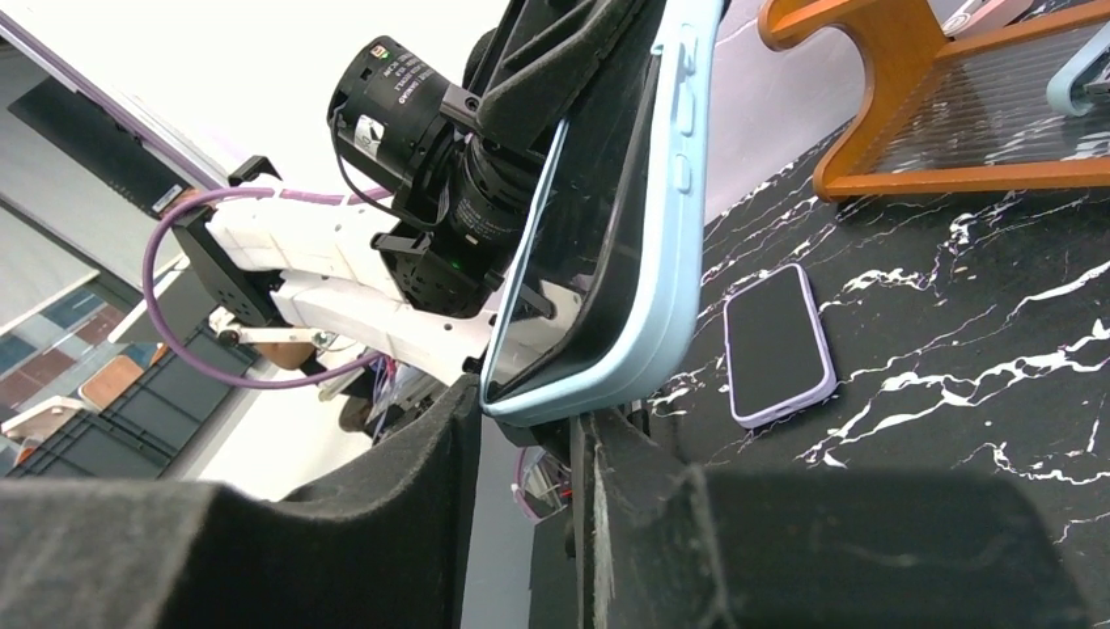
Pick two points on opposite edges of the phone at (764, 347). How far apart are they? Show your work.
Actual size ≈ 7.7 cm
Endpoints: (727, 359), (822, 331)
Apparent size = sqrt((822 - 727)^2 + (359 - 331)^2) = 99 px
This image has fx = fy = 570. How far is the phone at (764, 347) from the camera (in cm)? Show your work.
Depth = focal length * actual size / apparent size = 570 * 7.7 / 99 = 44.3 cm
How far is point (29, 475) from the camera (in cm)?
181.7
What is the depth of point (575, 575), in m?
0.435
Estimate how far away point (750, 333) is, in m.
0.461
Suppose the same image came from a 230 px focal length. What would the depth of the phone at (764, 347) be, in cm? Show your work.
Depth = focal length * actual size / apparent size = 230 * 7.7 / 99 = 17.9 cm
